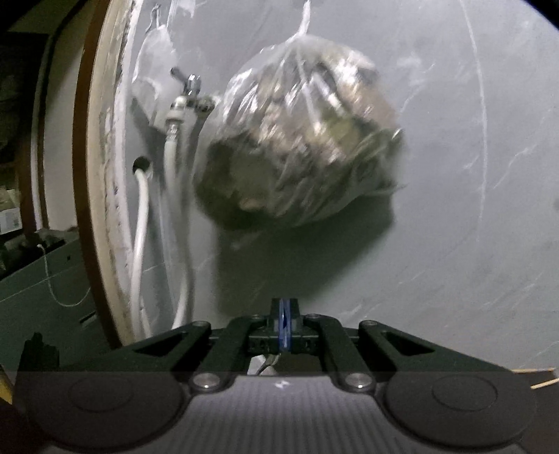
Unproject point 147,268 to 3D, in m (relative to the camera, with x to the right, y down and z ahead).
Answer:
(-0.295, 0.059, 0.507)

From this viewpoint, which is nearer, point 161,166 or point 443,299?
point 443,299

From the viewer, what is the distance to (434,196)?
32.2 cm

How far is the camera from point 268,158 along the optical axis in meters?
0.245

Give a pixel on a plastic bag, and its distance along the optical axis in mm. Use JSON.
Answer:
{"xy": [300, 149], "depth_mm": 242}

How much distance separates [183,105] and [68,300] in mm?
720

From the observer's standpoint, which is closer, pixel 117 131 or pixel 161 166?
pixel 117 131

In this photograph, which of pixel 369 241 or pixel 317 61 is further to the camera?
pixel 369 241

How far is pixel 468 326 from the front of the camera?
34.1cm

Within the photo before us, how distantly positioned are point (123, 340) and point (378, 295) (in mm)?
549

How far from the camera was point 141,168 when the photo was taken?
0.458 m

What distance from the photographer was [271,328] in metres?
0.100

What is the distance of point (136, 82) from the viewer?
345 mm

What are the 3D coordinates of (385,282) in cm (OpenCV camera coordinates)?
(16.0, 6.4, 38.2)

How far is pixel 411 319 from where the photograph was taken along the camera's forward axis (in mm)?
378

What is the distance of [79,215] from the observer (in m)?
0.430

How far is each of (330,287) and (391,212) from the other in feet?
0.516

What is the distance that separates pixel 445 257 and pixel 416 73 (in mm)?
279
